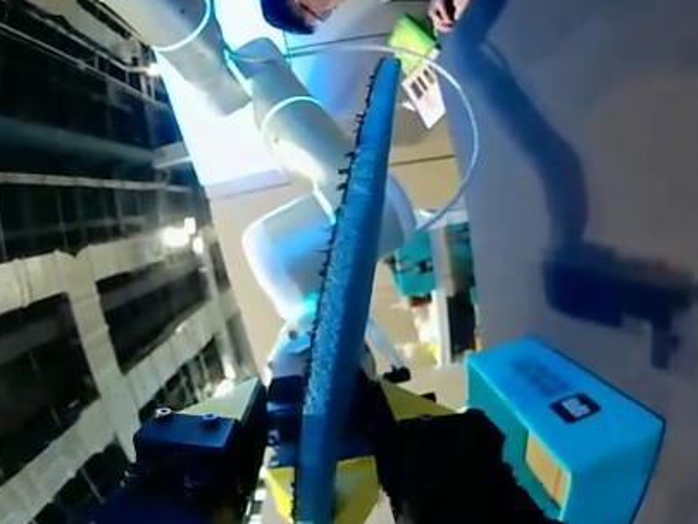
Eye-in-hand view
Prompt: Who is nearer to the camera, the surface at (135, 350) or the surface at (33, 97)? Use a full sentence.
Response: Comparing the surface at (135, 350) with the surface at (33, 97), the nearer to the camera is the surface at (33, 97).

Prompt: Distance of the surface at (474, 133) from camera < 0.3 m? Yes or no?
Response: no

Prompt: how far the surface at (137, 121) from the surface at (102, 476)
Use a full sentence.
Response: distance from the surface at (137, 121) to the surface at (102, 476) is roughly 5.6 m

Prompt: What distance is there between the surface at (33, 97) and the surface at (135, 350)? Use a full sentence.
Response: Taking depth into account, the surface at (33, 97) and the surface at (135, 350) are 4.0 m apart.

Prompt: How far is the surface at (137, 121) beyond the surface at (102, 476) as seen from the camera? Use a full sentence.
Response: The distance from the camera to the surface at (137, 121) exceeds that to the surface at (102, 476) by 1.6 m.

